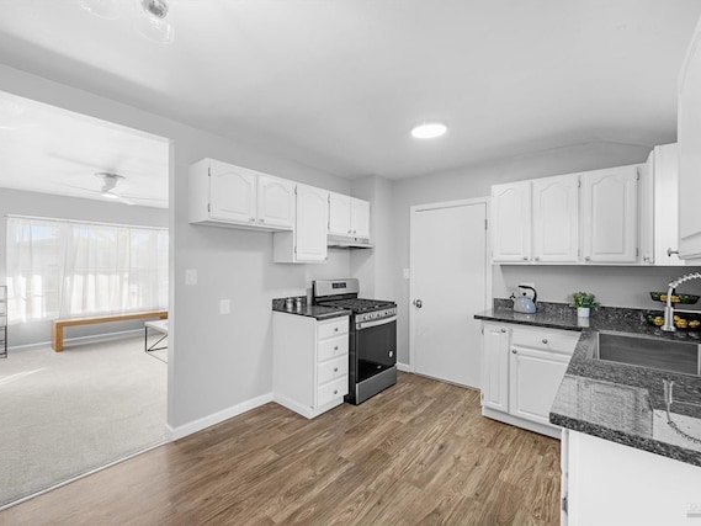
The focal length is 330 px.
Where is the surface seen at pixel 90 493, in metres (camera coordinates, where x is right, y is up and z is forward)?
(-1.56, -1.38, 1.91)

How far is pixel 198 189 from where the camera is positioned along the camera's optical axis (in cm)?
253

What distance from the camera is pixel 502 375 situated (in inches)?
112

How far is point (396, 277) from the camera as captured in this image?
4367 mm

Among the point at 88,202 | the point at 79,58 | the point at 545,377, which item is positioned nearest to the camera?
the point at 79,58

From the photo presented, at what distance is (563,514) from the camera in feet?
3.70

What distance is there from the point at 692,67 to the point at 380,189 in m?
3.21

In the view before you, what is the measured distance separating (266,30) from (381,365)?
3055mm

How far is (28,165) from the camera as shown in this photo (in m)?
3.71

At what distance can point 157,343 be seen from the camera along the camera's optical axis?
17.7ft

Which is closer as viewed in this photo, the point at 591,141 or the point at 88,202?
the point at 591,141

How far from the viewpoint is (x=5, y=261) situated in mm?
4734

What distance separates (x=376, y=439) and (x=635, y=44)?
9.52ft

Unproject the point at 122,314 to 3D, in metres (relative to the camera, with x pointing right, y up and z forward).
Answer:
(-4.14, -0.94, 5.78)

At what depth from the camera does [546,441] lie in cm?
262

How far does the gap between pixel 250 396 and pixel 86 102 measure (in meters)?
2.65

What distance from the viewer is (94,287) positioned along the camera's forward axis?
5583 mm

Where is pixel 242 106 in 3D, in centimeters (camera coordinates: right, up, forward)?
(-79, 113, 234)

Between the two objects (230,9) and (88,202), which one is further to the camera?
(88,202)

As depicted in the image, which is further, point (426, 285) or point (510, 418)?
point (426, 285)

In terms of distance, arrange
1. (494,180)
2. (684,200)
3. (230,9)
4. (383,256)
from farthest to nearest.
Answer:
(383,256) > (494,180) > (230,9) > (684,200)

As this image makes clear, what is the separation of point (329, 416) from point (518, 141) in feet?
9.83

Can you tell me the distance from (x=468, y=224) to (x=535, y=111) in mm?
1474
